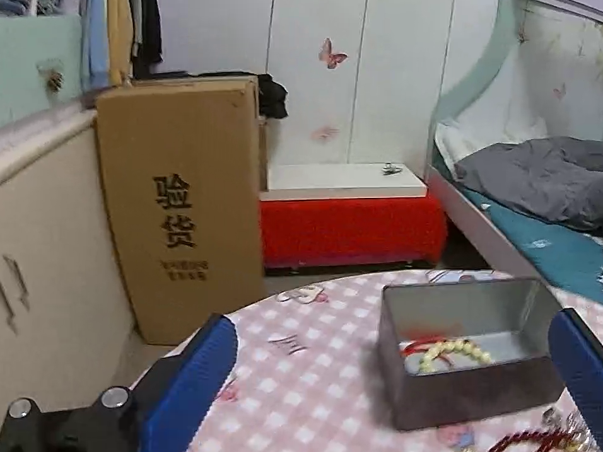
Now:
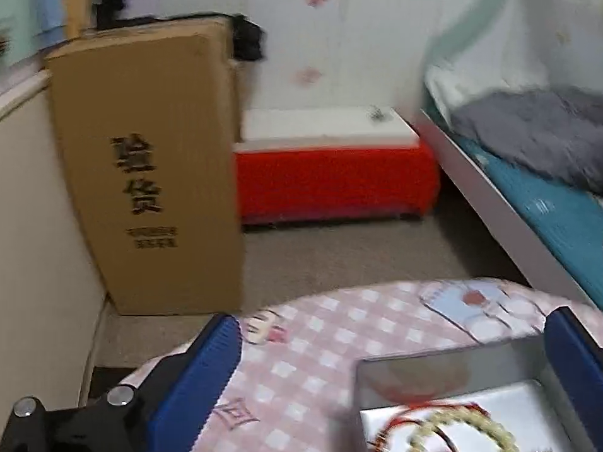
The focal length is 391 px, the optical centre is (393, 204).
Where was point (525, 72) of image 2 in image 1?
[525, 125]
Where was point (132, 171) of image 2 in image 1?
[170, 207]
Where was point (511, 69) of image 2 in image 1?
[512, 123]
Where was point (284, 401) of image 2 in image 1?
[327, 337]
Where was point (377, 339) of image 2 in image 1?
hidden
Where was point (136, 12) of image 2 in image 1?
[170, 67]
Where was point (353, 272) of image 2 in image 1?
hidden
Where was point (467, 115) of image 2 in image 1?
[471, 166]
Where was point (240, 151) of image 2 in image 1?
[265, 200]
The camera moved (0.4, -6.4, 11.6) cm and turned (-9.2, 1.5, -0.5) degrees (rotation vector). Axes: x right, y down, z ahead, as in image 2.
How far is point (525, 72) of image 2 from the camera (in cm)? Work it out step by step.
Match in image 1: (525, 125)
Lens distortion: too large to triangulate
Estimated depth ≈ 175.9 cm
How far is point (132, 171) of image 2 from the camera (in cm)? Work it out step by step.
Match in image 1: (170, 207)
Lens distortion: too large to triangulate
Estimated depth ≈ 78.9 cm
